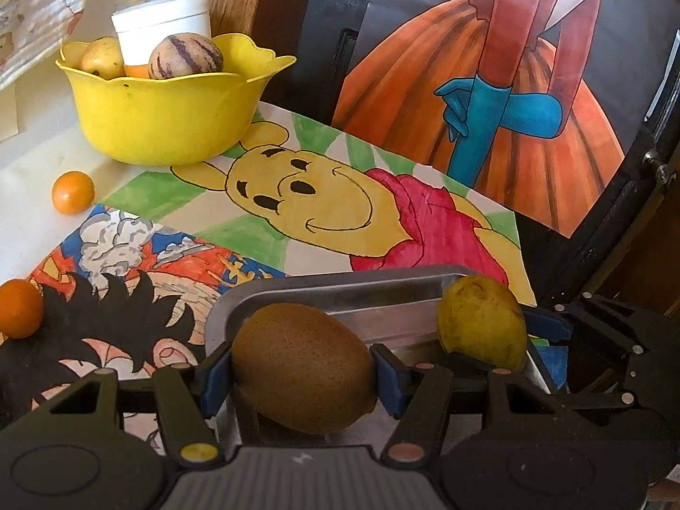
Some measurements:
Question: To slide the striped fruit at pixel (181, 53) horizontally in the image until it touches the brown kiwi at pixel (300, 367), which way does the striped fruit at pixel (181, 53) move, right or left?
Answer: right

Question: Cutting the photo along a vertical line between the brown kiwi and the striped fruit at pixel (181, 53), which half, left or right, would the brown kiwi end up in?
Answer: right

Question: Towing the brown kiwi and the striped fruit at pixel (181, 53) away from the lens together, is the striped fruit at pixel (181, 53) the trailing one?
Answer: no

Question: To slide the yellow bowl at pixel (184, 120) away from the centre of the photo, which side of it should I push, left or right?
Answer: right

